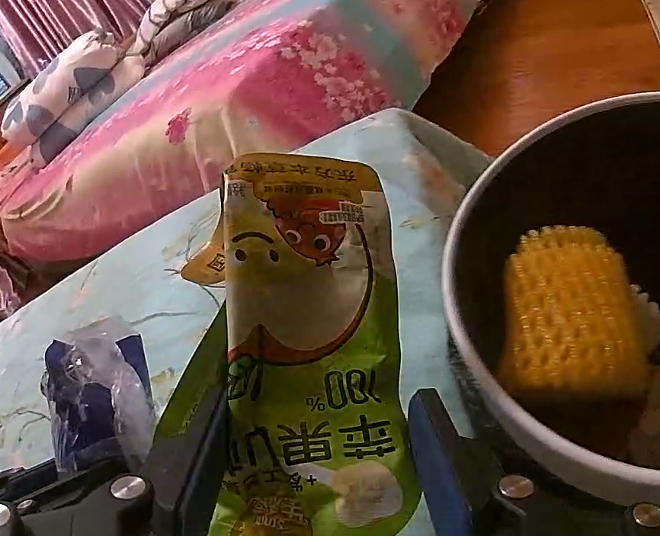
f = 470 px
what is distance of the green pouch at 309,364 to the camera
Give it in cm. Return JSON. Answer: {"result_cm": 11.8}
Need depth of the spot at pixel 518,119 from the camera. Give it in cm. Return JSON. Answer: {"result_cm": 111.7}
Find the depth of the spot at pixel 383,466. Give it in cm. Return JSON. Answer: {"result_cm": 11.0}
Please compare the spot at pixel 183,78 and the spot at pixel 5,446 and say which is nearer to the camera. Return JSON. Answer: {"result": "spot at pixel 5,446"}
Which is closest to the camera between the spot at pixel 344,287 and the spot at pixel 573,517? Return JSON. Answer: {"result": "spot at pixel 573,517"}
Could you tell me how far apart the green pouch at 309,364 and the spot at pixel 344,287 really are (cm)? Return JSON. Answer: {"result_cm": 2.3}
